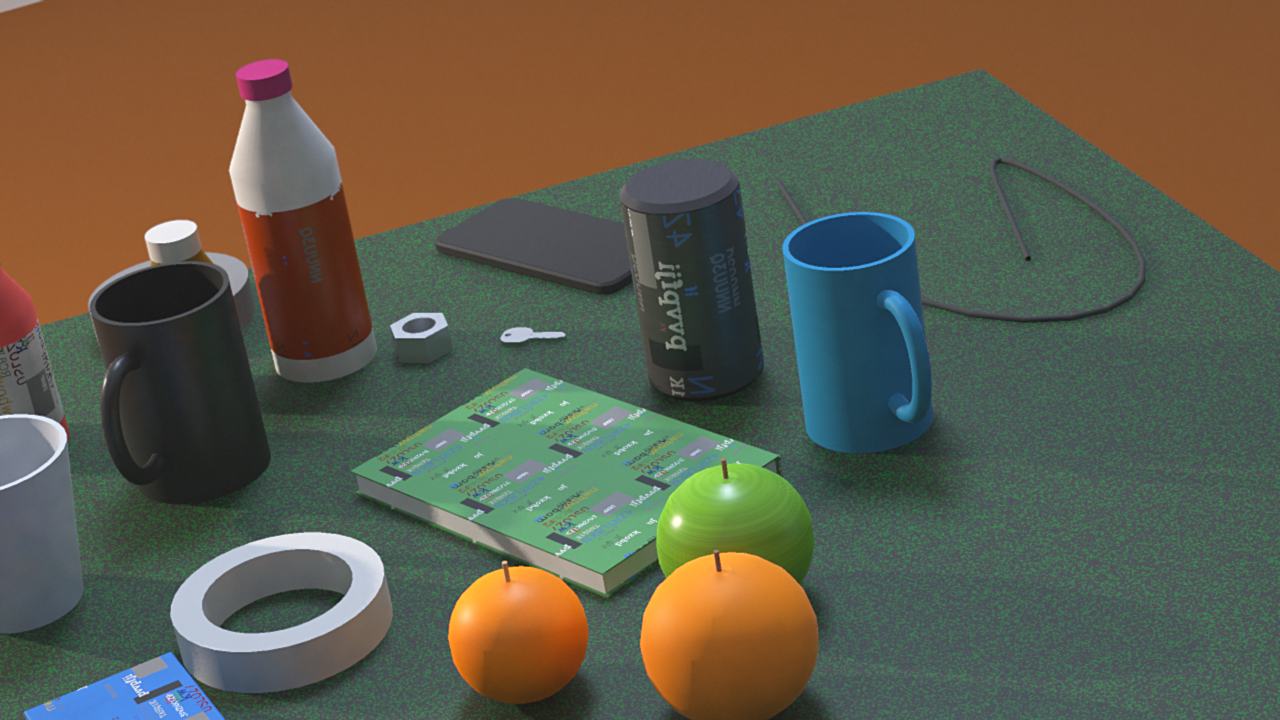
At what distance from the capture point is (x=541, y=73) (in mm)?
4155

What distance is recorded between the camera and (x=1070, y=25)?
13.177ft

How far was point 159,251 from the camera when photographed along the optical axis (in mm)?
1512

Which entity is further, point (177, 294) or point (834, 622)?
point (177, 294)

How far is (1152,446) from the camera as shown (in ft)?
4.47

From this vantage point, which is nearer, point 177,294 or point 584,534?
point 584,534

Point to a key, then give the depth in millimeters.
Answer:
(528, 337), 1567 millimeters

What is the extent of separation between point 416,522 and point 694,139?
8.115 ft

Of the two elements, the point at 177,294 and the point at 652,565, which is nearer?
the point at 652,565

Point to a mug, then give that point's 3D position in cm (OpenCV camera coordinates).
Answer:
[859, 331], at (11.3, -1.5, 136.5)

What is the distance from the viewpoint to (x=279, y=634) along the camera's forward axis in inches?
50.27

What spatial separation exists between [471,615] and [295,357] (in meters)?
0.39

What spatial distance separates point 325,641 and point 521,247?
45.5cm

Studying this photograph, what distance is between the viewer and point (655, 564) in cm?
132.9

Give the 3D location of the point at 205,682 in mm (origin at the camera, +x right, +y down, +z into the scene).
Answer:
(-212, 157, 1291)

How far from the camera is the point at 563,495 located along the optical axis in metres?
1.38

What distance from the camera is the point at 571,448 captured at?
141.8cm

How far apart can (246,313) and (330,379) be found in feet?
0.36

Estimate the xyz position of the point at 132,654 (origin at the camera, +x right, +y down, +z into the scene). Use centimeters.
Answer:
(-25.4, 14.8, 132.5)
